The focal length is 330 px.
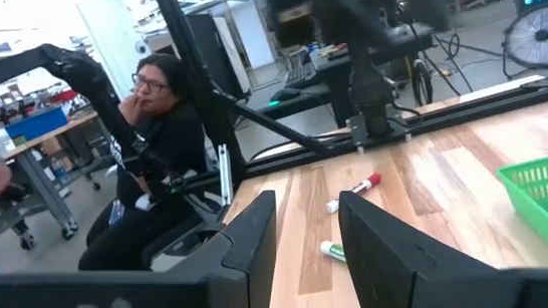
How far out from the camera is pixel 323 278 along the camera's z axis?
1.446 feet

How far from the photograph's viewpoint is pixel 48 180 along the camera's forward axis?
3.17 metres

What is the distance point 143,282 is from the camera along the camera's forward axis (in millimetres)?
36

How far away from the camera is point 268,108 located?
47.34 inches

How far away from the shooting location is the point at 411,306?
2.42 inches

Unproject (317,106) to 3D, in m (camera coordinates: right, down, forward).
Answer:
(0.161, -0.174, 1.197)

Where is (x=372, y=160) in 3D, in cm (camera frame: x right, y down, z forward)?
(21.2, 1.3, 69.7)

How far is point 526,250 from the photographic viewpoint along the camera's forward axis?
1.207 ft

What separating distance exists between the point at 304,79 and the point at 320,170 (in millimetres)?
621

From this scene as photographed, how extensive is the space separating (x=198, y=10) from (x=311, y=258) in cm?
470.1

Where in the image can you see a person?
[181, 135]

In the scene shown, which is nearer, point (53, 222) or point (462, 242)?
point (462, 242)

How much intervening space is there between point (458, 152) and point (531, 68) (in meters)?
3.27

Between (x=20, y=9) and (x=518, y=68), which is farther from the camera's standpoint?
(x=20, y=9)

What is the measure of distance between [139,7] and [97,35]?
2.172 ft

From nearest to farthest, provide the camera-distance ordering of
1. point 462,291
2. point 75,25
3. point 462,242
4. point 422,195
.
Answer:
point 462,291, point 462,242, point 422,195, point 75,25

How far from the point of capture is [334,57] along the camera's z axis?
1201mm

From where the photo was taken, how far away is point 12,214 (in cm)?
314.5
